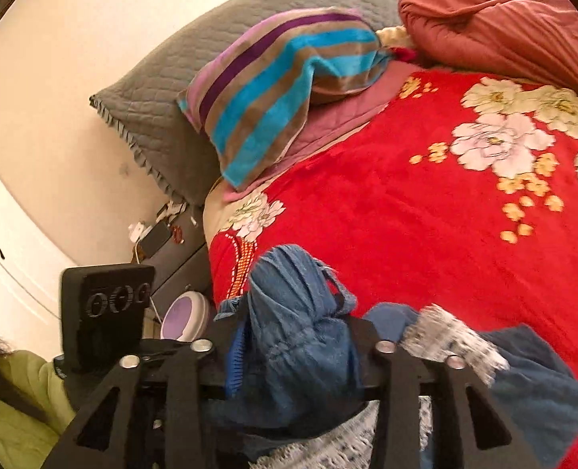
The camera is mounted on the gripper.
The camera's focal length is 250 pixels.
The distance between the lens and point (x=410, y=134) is 35.3 centimeters.
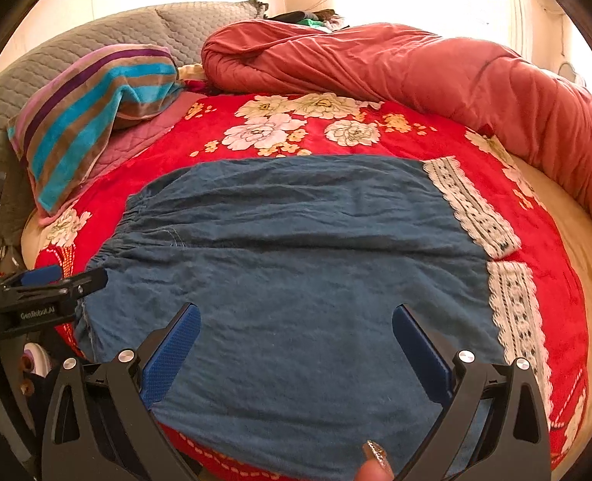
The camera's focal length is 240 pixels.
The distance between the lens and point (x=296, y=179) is 29.2 centimeters.
